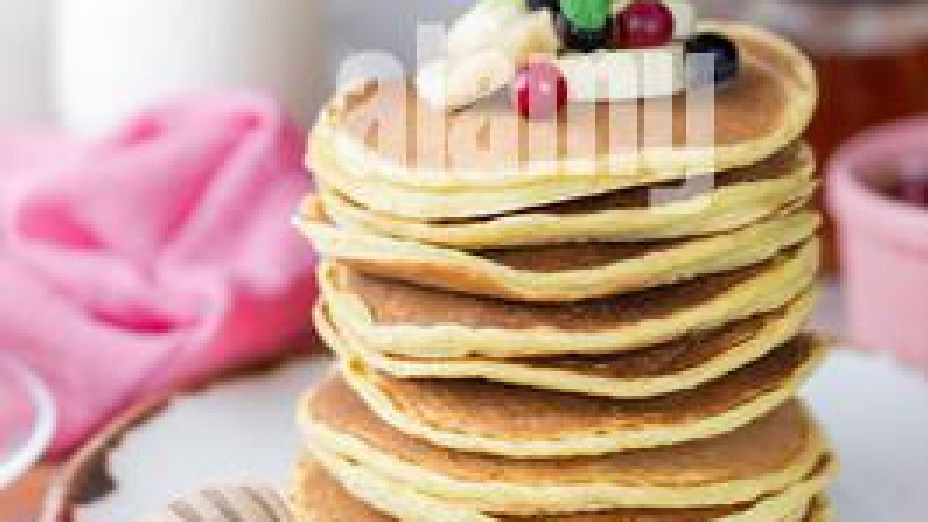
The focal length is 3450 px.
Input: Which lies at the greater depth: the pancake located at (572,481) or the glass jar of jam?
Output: The glass jar of jam
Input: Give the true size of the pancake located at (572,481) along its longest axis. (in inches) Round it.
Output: Roughly 4 inches
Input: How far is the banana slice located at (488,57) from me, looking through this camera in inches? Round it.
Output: Roughly 30 inches
